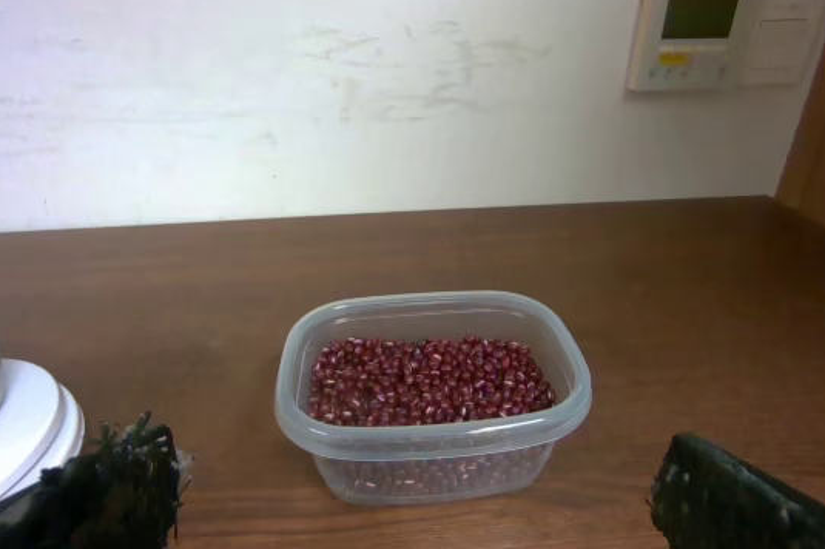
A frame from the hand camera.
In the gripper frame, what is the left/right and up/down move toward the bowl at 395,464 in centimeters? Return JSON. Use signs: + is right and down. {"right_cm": -1.5, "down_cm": 11.5}
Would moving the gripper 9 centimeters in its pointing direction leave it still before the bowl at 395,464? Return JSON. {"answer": true}
